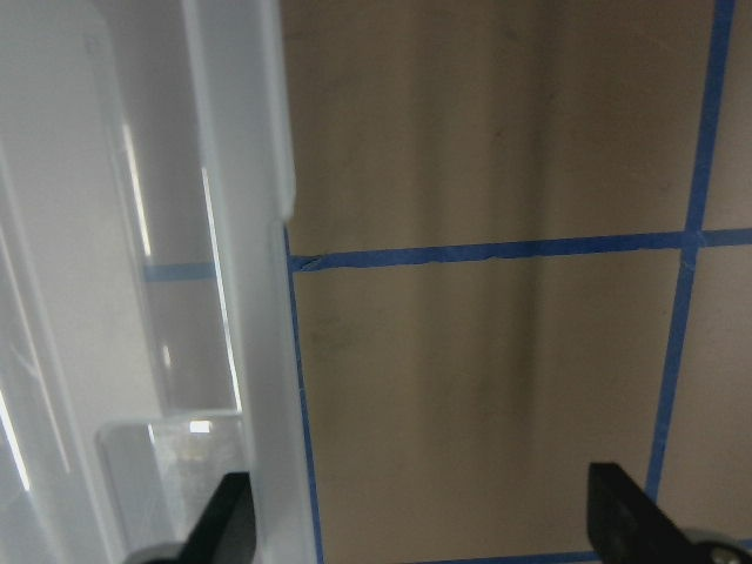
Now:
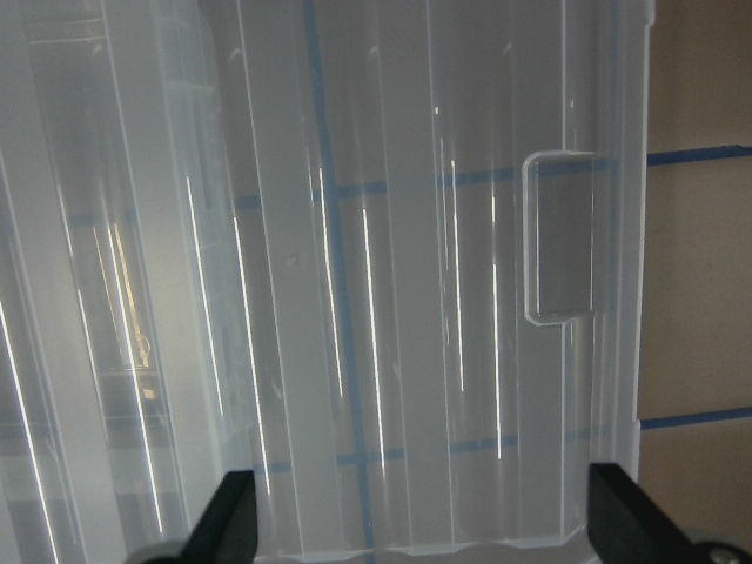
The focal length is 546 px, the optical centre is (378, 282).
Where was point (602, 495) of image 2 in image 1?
on the gripper
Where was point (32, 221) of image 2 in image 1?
out of view
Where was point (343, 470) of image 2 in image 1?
out of view
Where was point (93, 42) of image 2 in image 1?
out of view
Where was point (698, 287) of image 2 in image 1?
out of view
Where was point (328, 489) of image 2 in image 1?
out of view
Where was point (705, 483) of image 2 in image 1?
out of view
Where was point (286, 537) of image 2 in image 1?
out of view
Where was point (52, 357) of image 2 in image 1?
out of view
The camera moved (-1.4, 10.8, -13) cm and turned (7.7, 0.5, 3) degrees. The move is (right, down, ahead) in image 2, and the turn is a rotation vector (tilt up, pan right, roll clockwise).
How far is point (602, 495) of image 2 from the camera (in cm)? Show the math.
Match in image 1: it moves with the camera, so can't triangulate
Depth by eye ≈ 13.6 cm
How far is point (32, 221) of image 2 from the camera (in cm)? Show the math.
Match in image 1: out of view, so can't triangulate
Depth by eye ≈ 43.2 cm
